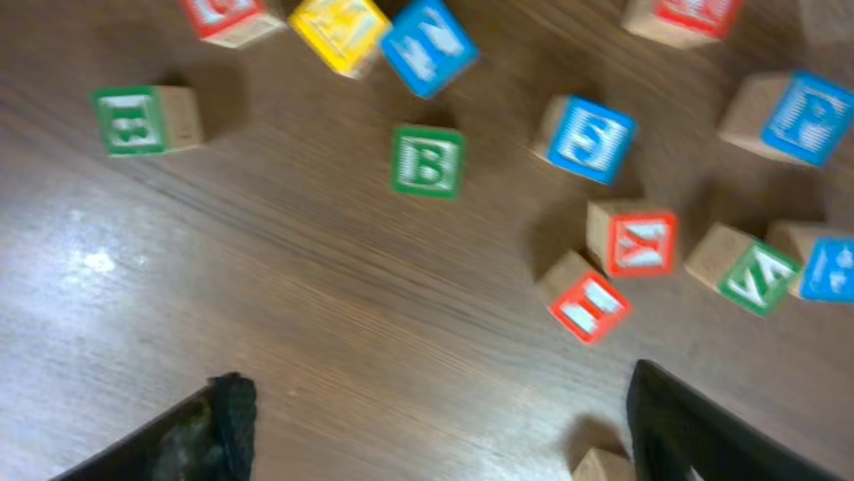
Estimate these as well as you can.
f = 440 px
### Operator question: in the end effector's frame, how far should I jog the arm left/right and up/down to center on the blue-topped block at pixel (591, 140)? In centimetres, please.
Go 7 cm right and 3 cm up.

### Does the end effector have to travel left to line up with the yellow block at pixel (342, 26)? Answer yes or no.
Yes

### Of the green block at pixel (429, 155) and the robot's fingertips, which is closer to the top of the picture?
The green block at pixel (429, 155) is nearer the top of the picture than the robot's fingertips.

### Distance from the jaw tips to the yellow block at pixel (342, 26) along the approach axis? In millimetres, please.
Approx. 132 mm.

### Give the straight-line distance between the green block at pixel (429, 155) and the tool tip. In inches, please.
5 in, roughly.

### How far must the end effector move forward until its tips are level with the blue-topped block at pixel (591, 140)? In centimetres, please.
12 cm more.

